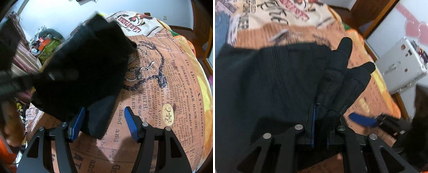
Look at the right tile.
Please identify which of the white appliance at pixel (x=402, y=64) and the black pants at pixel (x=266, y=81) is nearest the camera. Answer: The black pants.
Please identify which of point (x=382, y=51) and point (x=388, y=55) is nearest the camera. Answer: Point (x=388, y=55).
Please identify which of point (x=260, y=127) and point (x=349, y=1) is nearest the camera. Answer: Point (x=260, y=127).
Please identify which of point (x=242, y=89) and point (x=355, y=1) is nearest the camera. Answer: Point (x=242, y=89).
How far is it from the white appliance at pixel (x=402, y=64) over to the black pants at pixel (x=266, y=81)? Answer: Approximately 0.936 m.
